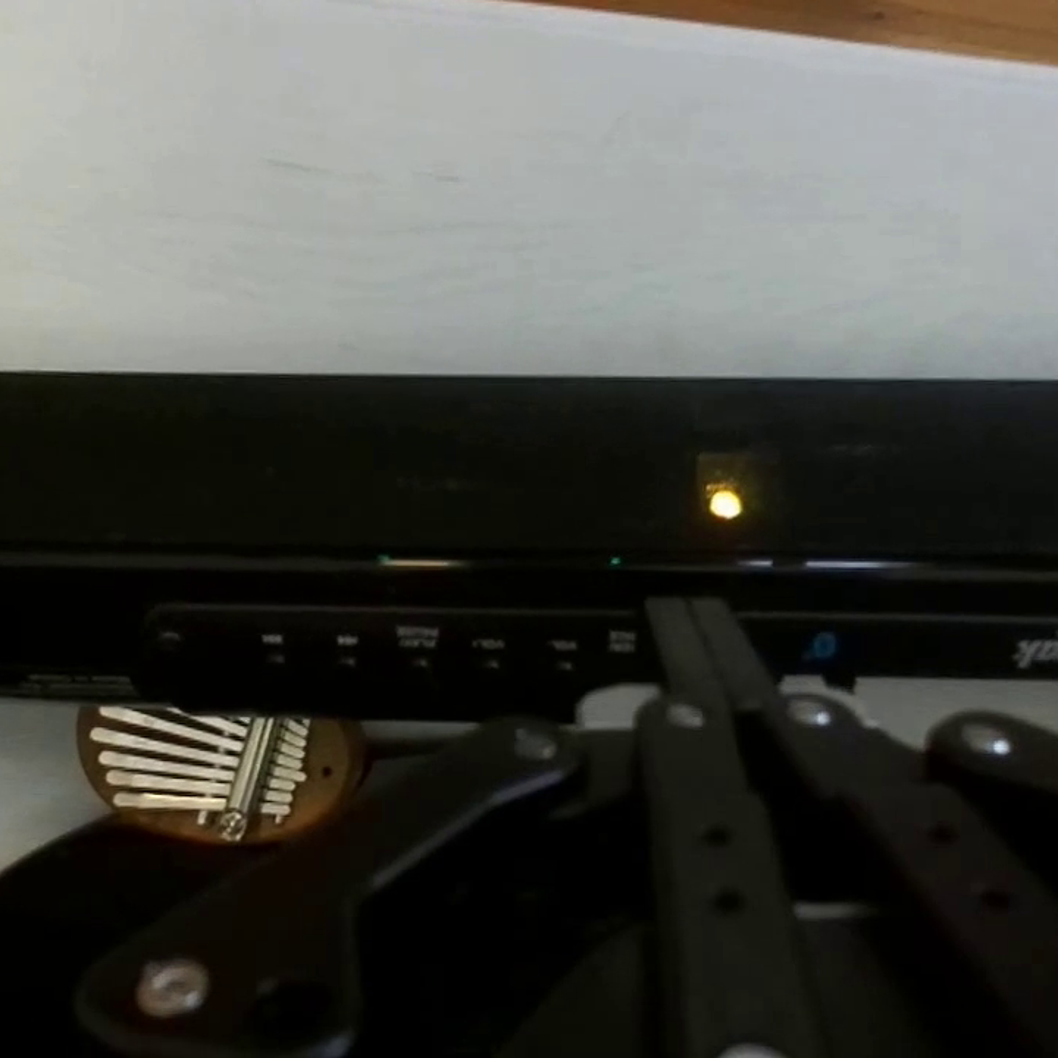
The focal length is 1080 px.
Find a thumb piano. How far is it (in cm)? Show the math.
Location: (219, 772)
Opposite edges: (83, 768), (353, 786)
Apparent span = sqrt((353 - 83)^2 + (786 - 768)^2) = 271 px
True span ≈ 6.6 cm
Distance = focal length * true span / apparent span = 1080 * 6.6 / 271 = 26.3 cm
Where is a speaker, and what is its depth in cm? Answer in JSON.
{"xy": [431, 465], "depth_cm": 20.8}
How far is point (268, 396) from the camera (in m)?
0.225
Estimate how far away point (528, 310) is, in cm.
26.6
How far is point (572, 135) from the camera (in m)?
0.258
